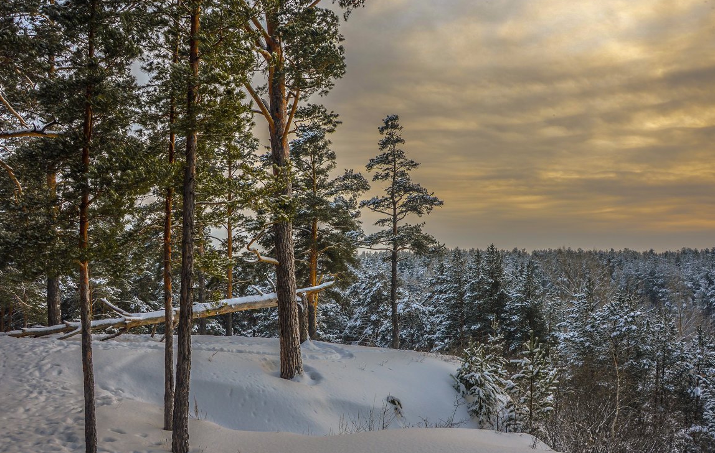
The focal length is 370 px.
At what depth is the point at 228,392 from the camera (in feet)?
30.5

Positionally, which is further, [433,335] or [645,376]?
[433,335]

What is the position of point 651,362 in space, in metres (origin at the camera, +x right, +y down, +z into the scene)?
(18.77, 8.71, 23.24)

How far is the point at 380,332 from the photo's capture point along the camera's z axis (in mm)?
36632

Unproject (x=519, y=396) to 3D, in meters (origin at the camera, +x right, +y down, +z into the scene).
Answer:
(5.16, 5.42, 11.60)

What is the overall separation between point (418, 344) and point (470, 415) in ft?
93.6

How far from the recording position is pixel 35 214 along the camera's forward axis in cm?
645

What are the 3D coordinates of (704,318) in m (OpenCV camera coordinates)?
(48.16, 12.88, 50.47)

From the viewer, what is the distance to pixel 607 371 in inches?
796

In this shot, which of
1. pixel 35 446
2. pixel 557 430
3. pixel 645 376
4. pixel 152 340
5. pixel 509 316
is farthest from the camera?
pixel 509 316

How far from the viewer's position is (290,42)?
964 cm

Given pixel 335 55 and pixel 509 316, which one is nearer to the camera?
pixel 335 55

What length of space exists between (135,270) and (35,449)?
12.9 feet

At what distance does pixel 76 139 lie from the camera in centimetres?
623

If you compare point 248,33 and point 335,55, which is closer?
point 248,33

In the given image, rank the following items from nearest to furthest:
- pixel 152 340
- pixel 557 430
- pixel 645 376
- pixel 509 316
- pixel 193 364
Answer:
pixel 557 430 → pixel 193 364 → pixel 152 340 → pixel 645 376 → pixel 509 316

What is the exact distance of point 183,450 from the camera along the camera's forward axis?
19.5 ft

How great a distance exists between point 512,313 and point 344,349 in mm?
19247

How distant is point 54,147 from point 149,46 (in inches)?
108

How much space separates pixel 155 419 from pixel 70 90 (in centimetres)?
622

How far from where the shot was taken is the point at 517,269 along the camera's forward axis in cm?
4821

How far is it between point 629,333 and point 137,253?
26347 millimetres

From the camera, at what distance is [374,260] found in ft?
237
